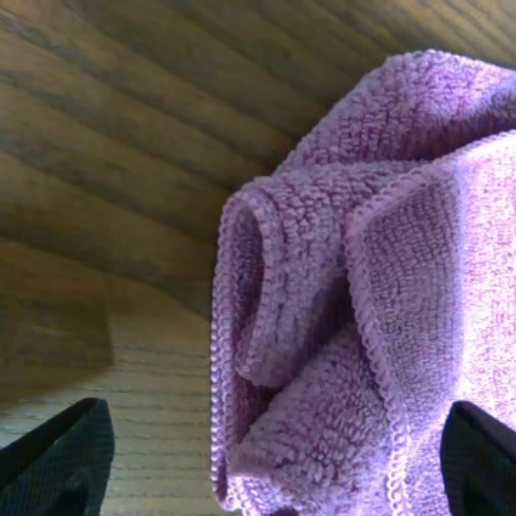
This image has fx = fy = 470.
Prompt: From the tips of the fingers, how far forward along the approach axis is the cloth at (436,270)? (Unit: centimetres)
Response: 2.4 cm.

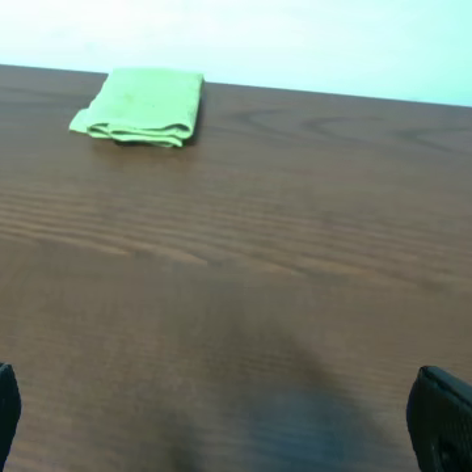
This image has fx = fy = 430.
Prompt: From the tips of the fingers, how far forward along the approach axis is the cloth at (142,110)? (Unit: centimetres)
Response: 39.8 cm.

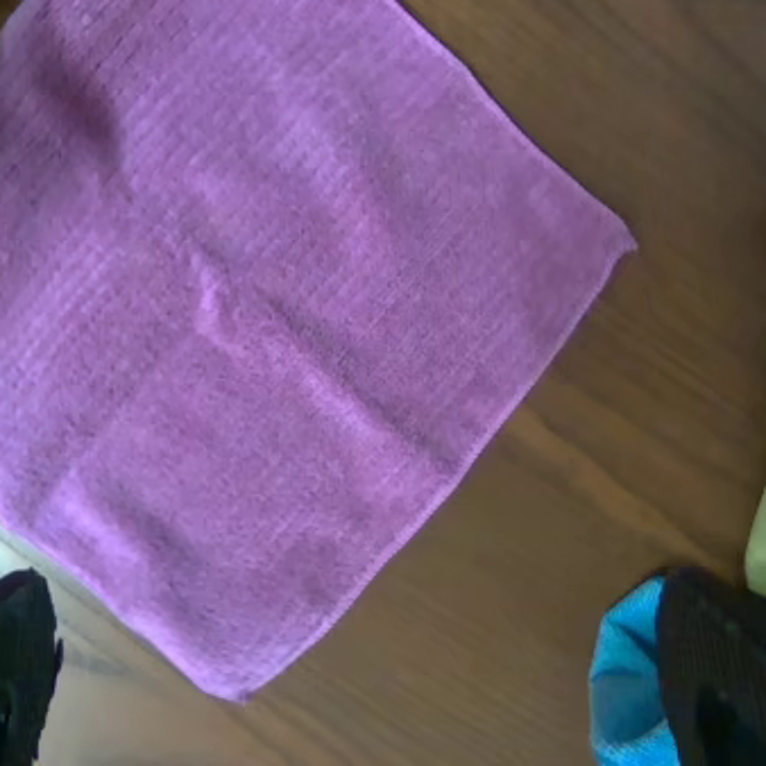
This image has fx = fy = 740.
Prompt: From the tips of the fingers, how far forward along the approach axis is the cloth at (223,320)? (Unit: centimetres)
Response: 24.3 cm.

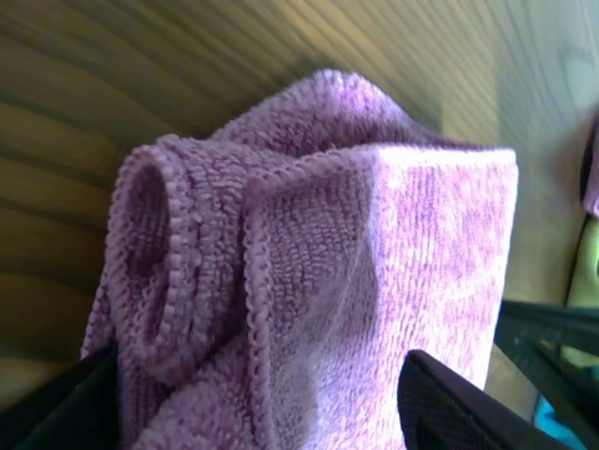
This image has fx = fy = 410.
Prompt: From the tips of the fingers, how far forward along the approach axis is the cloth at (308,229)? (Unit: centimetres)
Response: 1.6 cm.

